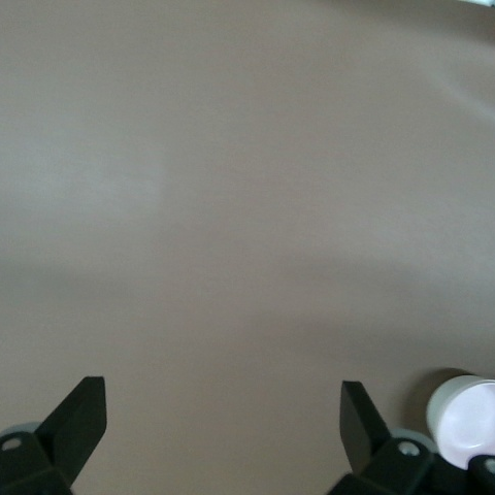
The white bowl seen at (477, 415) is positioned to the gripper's right.
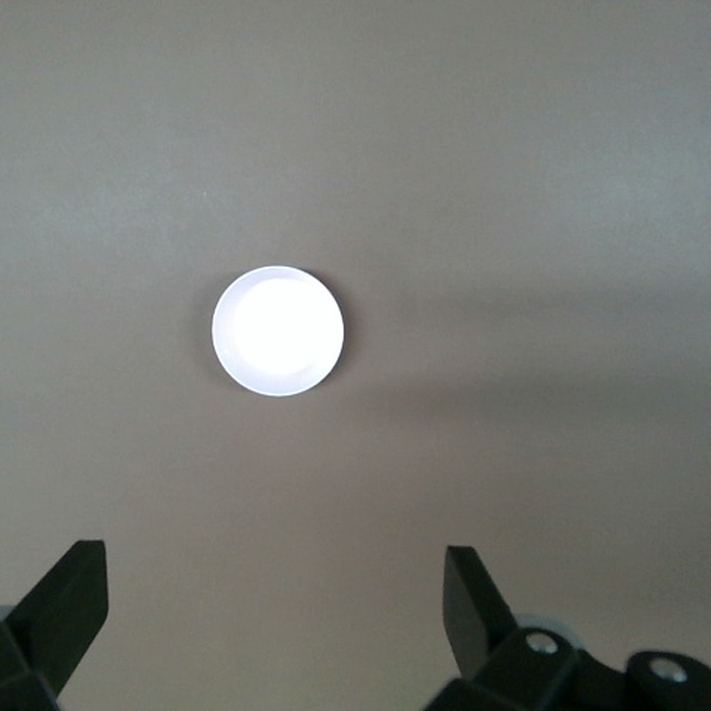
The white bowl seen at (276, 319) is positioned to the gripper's left.
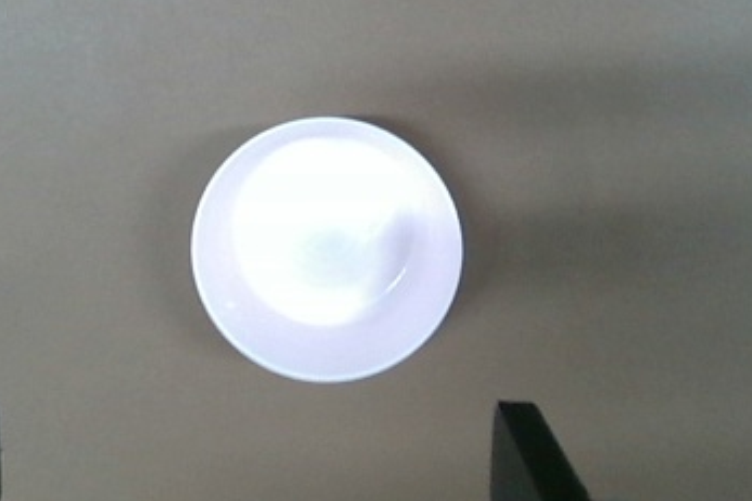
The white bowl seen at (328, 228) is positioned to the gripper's right.
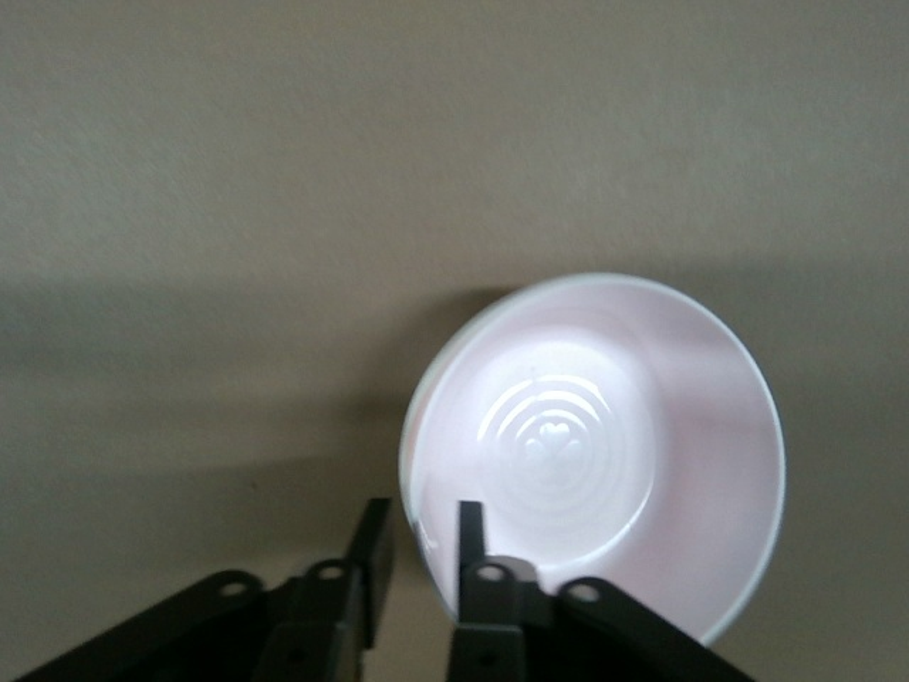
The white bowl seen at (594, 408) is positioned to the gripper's right.
